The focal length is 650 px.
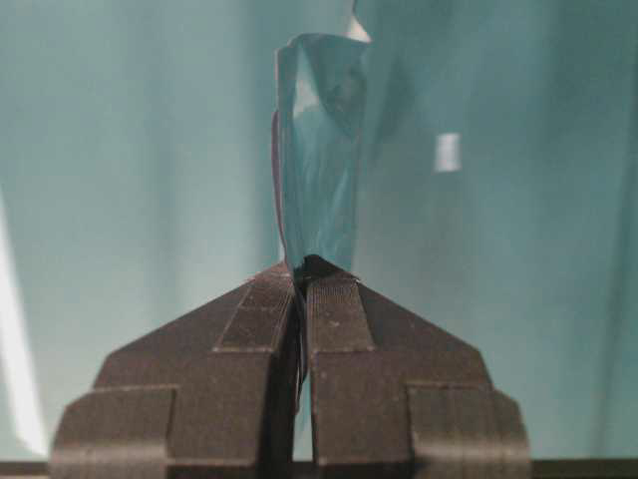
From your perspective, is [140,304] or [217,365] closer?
[217,365]

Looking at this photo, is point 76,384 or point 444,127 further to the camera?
point 76,384

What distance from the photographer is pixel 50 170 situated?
0.351m

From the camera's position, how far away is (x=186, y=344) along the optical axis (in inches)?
3.72

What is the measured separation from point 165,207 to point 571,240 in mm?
213

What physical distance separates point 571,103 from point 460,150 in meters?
0.056

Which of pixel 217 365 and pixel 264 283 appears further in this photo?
pixel 264 283

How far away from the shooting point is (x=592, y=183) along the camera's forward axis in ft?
1.048

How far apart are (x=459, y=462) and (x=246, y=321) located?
1.65 inches

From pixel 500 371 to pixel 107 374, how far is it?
0.309 metres

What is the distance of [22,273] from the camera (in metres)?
0.374

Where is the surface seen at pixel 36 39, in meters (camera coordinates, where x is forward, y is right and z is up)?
(0.329, -0.142, 0.107)

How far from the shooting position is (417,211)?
33.5 centimetres

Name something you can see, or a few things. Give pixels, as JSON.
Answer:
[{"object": "bag", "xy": [319, 150]}]

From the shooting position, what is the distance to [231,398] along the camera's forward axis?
8.0cm

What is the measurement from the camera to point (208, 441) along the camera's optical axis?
0.077 metres

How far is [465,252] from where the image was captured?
33.9 cm

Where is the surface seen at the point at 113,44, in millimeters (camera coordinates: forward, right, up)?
(325, -101, 103)
